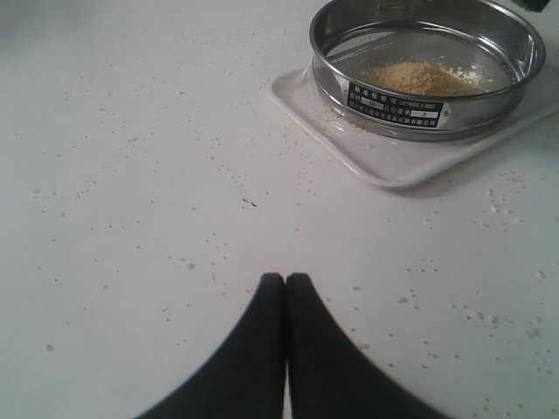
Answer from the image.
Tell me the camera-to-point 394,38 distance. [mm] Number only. 463
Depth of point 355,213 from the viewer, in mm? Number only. 308
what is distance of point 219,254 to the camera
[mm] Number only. 283
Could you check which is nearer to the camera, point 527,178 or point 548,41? point 527,178
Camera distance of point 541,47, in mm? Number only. 360
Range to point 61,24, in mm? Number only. 561
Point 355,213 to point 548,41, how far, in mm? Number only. 339
